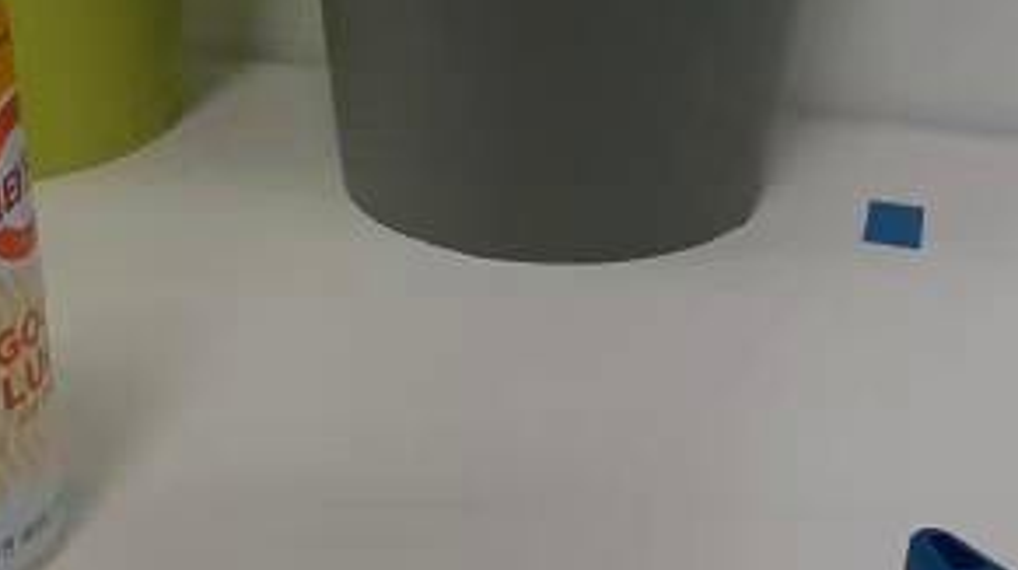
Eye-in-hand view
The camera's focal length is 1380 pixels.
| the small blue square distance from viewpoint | 19.1 inches |
